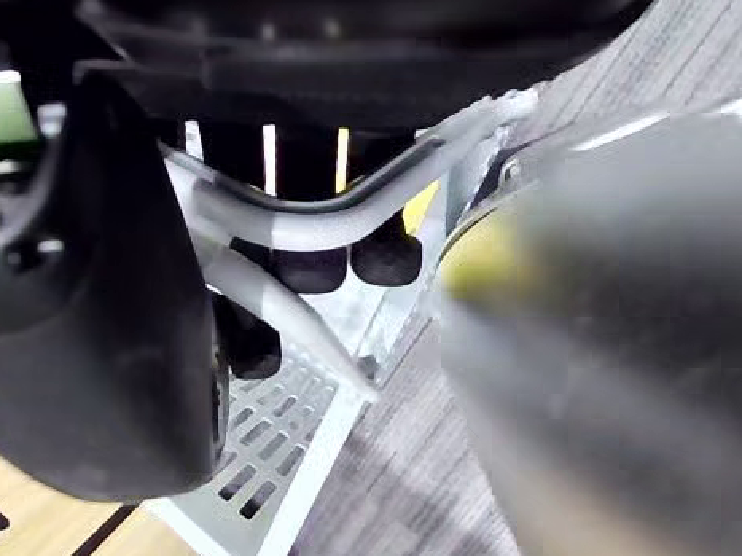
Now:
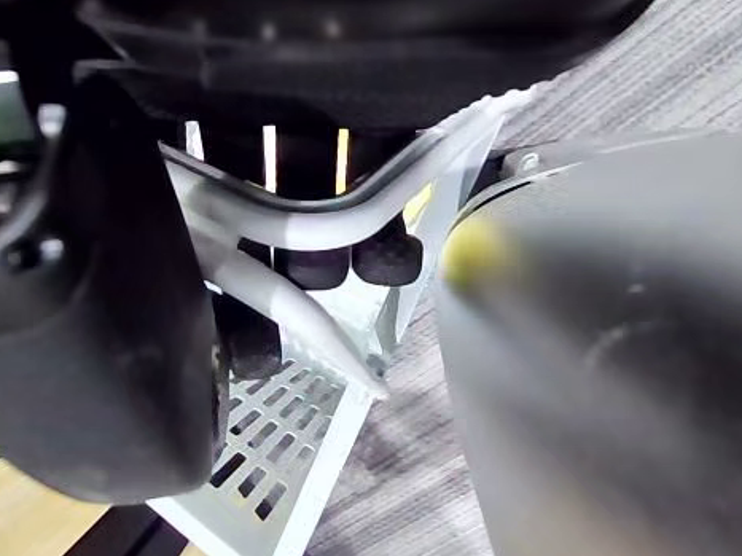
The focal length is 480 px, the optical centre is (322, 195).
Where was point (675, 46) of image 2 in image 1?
hidden
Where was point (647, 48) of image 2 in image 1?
hidden
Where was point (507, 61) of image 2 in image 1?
on the gripper
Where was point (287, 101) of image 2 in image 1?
on the gripper
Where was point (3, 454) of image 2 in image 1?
on the gripper
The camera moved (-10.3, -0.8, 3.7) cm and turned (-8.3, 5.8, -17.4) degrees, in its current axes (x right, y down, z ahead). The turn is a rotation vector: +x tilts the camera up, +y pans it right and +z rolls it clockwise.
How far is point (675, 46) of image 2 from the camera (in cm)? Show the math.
Match in image 1: hidden, so can't triangulate
Depth ≈ 57.0 cm
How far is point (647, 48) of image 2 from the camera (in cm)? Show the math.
Match in image 1: hidden, so can't triangulate
Depth ≈ 57.8 cm
